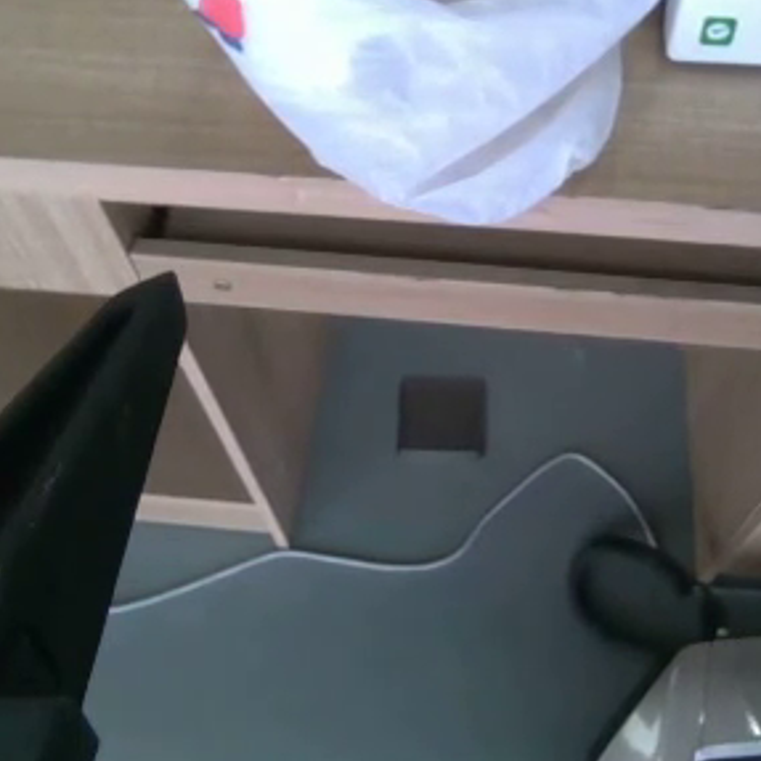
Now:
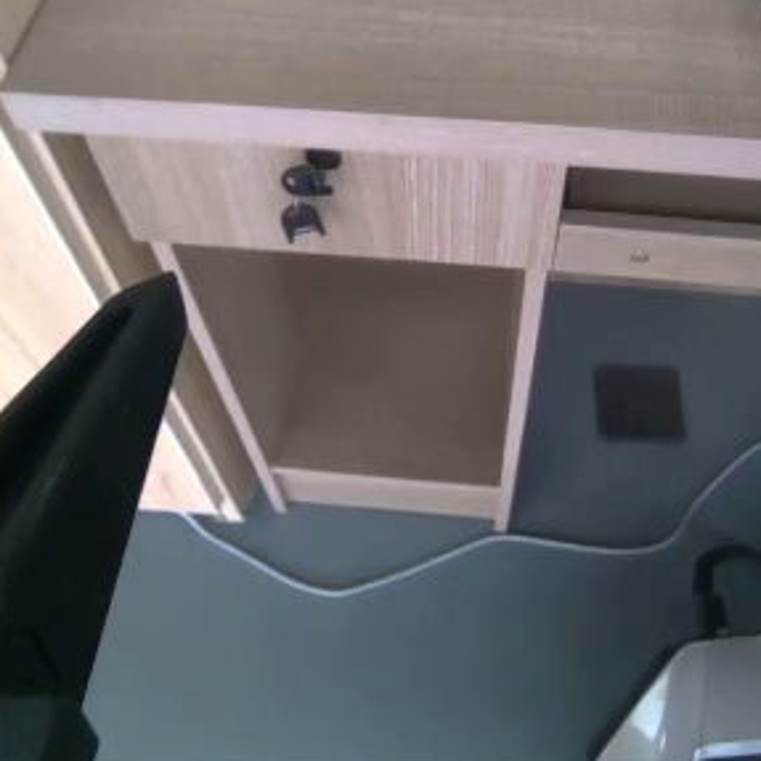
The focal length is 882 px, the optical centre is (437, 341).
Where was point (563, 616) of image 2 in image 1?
[334, 633]
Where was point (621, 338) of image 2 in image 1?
[435, 350]
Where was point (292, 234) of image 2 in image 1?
out of view
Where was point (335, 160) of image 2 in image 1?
out of view
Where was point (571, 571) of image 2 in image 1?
[349, 587]
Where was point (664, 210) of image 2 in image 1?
[244, 237]
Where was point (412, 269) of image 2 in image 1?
hidden
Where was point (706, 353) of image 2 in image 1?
[518, 366]
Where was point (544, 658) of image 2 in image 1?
[310, 676]
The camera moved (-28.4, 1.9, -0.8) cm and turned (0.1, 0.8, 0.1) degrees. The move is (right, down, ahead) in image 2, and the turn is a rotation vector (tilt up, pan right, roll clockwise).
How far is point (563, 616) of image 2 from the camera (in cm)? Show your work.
Same point in image 1: (334, 633)
Lens distortion: small
With the camera's turn undone = (334, 633) rotated by (-0.1, -0.8, -0.1) degrees = (322, 635)
Parallax in x = 322 - 563 = -241 px
Pixels from centre = 322 - 437 = -115 px
Depth = (focal length * move right - pixels from centre * move ahead) / parallax = (882 * (-28.4) - (-115) * (-0.8)) / (-241) = (-25048.8 - 92) / (-241) = -25140.8 / (-241) = 104.3 cm
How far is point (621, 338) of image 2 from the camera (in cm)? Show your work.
Same point in image 1: (435, 350)
Lens distortion: small
With the camera's turn undone = (435, 350) rotated by (-0.1, -0.8, -0.1) degrees = (423, 352)
Parallax in x = 423 - 621 = -198 px
Pixels from centre = 423 - 437 = -14 px
Depth = (focal length * move right - pixels from centre * move ahead) / parallax = (882 * (-28.4) - (-14) * (-0.8)) / (-198) = (-25048.8 - 11.2) / (-198) = -25060 / (-198) = 126.6 cm
